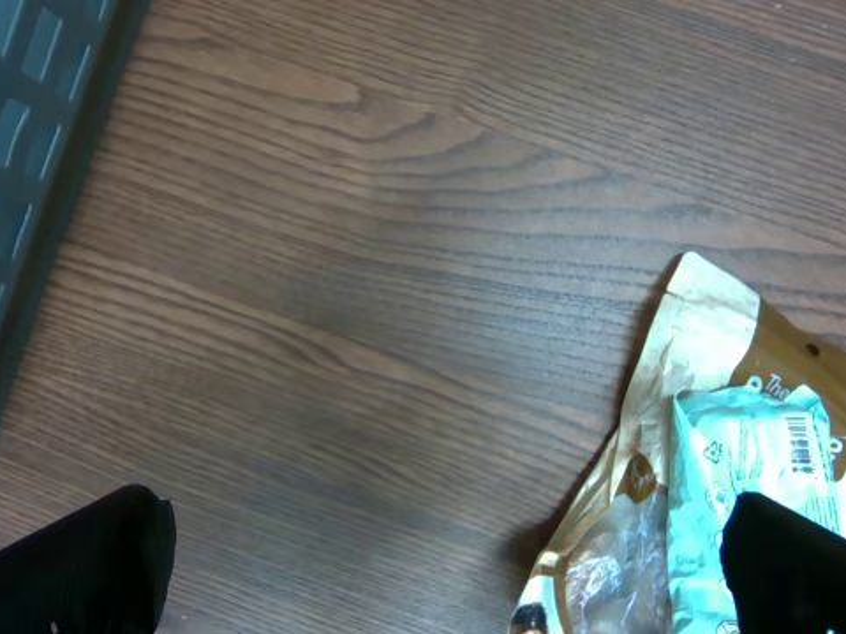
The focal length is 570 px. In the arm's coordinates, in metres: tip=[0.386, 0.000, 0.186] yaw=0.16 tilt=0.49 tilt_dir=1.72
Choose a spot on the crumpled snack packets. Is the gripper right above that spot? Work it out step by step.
Crumpled snack packets: pixel (753, 460)
Going straight down, the gripper lands at: (434, 397)
Offset right in the image: about 0.133 m
Offset up in the image: about -0.021 m
Image right, in the arm's axes = (cos(yaw), sin(yaw)) = (cos(0.16), sin(0.16)) = (0.987, 0.159)
Image up, in the arm's axes = (-sin(yaw), cos(yaw)) = (-0.159, 0.987)
Move = offset right * image right + offset up * image up = 0.133 * (0.987, 0.159) + (-0.021) * (-0.159, 0.987) = (0.135, 0.000) m
New position = tip + move = (0.386, 0.000) + (0.135, 0.000) = (0.521, 0.000) m
Length of the move = sqrt(0.135^2 + 0.000^2) = 0.135 m
Lined up (within 0.02 m)? 0.135 >= 0.02, so no
